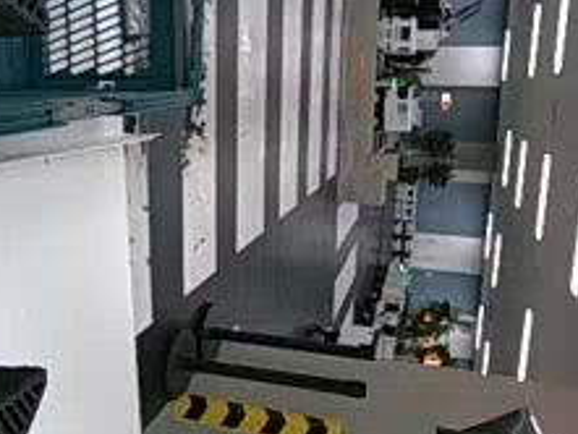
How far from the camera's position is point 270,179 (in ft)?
13.15

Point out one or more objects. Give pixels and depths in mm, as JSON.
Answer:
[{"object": "striped floor", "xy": [252, 87], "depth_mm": 3455}]

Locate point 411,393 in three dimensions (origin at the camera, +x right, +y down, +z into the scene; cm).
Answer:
(61.6, 89.1, 291.7)

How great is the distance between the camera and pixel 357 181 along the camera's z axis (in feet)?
22.84

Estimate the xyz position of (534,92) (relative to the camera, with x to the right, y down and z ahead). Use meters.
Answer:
(4.123, -2.099, 9.660)

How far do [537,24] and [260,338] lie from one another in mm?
8963

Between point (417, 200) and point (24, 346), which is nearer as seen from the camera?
point (24, 346)

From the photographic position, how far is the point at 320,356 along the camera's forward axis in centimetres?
333.3

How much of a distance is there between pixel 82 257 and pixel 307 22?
4.38 metres

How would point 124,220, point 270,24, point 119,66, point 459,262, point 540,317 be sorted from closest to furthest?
1. point 119,66
2. point 124,220
3. point 270,24
4. point 540,317
5. point 459,262

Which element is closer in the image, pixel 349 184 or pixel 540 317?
pixel 349 184

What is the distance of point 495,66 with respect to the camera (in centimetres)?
1323.0

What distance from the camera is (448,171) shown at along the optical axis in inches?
543.39

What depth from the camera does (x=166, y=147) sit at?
2417mm

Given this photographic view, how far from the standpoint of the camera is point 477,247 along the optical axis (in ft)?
45.47

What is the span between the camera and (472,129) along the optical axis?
13640 mm

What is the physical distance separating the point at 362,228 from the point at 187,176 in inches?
283.21

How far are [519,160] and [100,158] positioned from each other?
37.237 feet
